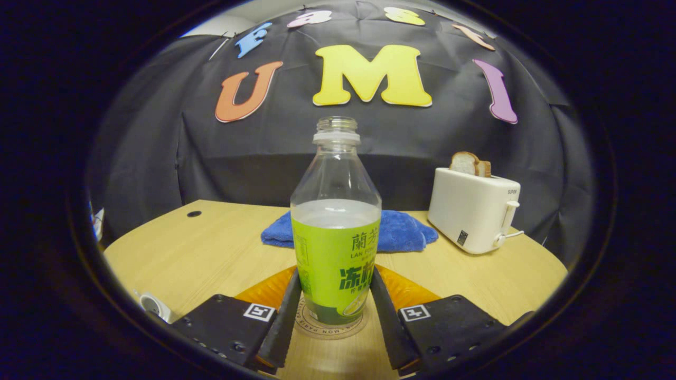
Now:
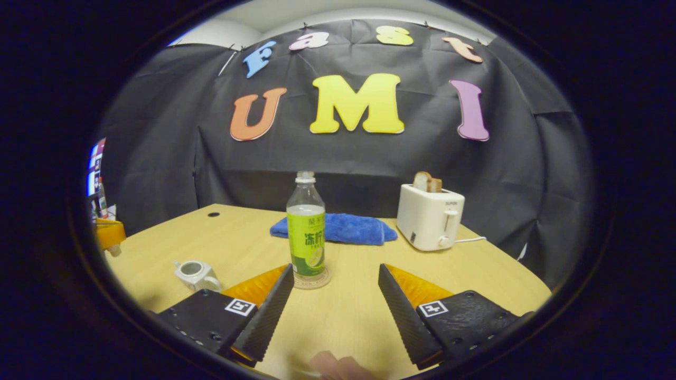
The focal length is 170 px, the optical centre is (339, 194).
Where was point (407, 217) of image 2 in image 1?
[450, 209]
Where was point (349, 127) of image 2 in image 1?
[365, 98]
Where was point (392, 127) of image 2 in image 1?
[417, 99]
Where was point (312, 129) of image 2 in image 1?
[316, 100]
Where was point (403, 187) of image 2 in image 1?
[440, 170]
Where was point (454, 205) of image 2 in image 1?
[514, 193]
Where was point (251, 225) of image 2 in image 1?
[238, 228]
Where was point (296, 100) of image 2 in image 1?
[295, 72]
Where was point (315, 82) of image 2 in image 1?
[318, 52]
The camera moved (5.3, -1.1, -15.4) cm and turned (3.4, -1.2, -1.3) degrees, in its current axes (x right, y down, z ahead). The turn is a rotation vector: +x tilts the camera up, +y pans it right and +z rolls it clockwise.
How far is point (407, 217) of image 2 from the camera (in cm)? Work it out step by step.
In image 1: (450, 209)
Lens distortion: too large to triangulate
Estimated depth ≈ 45.8 cm
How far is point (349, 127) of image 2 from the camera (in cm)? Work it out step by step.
In image 1: (365, 98)
Lens distortion: too large to triangulate
Estimated depth ≈ 59.3 cm
